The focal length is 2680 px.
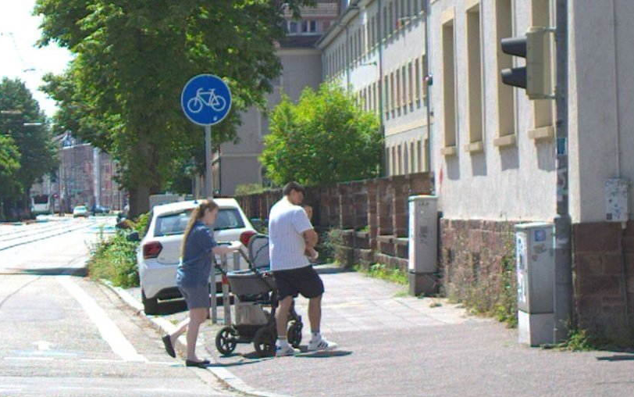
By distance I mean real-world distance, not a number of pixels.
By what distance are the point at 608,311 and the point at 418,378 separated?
1906mm

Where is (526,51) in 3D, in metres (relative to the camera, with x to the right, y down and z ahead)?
(2.23, -1.55, 28.78)

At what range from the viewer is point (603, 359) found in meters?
22.5

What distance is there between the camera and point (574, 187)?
25219 mm

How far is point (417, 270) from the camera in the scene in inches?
1610

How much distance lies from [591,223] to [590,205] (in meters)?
0.16

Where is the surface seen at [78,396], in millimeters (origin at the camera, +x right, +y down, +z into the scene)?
(-1886, 1558, 21128)

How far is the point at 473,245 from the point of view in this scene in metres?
33.8

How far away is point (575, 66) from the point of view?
80.8 feet

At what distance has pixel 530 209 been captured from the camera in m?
28.5

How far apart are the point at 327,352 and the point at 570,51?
3.73m

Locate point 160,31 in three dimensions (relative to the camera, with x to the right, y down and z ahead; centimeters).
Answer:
(-308, -327, 5274)

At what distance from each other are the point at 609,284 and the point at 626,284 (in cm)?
15

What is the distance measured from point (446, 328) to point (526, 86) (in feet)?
9.34

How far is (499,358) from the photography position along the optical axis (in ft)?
76.4

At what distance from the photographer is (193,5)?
51411mm

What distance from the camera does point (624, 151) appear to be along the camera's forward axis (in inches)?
922
